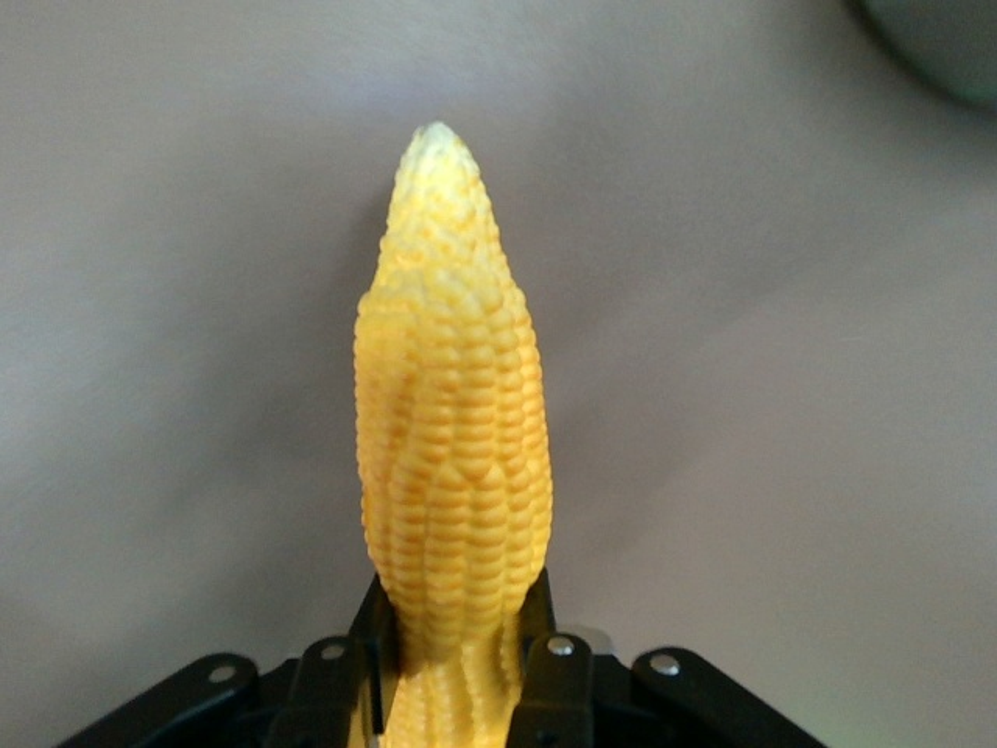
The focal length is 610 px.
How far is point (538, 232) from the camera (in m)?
0.20
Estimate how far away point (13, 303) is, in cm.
19.1
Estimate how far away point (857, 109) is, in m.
0.20
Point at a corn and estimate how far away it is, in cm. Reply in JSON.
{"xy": [452, 421], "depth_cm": 12.4}
